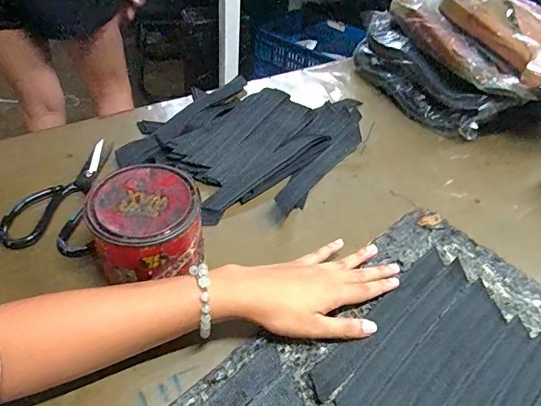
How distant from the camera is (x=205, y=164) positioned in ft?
1.768

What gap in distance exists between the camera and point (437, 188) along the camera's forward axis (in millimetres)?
570

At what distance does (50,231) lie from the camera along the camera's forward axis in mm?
466

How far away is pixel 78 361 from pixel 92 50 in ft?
3.186

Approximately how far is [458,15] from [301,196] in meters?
0.369

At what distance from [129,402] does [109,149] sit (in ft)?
1.095

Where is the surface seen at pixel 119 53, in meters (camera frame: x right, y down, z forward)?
(-0.401, -0.397, 1.142)

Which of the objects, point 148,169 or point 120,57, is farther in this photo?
point 120,57

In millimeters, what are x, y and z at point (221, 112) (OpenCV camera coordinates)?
(-71, -130, 617)

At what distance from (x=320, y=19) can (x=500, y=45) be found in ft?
5.388

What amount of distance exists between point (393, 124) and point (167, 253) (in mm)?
428

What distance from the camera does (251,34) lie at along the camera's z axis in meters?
1.570

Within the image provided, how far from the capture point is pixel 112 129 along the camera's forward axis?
1.959 feet

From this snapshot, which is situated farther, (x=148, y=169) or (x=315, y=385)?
(x=148, y=169)

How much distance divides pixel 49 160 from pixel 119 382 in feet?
1.075

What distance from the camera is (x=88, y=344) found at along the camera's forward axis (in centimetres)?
32.8

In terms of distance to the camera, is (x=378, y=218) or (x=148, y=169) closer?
(x=148, y=169)

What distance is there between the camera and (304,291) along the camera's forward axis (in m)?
0.378

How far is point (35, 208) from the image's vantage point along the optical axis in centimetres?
48.4

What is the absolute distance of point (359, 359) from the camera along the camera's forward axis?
379mm

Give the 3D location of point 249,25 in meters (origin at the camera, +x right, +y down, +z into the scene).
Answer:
(-0.072, -0.627, 1.515)

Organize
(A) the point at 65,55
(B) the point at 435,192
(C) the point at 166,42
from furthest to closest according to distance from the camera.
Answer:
(C) the point at 166,42 → (A) the point at 65,55 → (B) the point at 435,192

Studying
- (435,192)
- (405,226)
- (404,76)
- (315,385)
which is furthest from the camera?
(404,76)
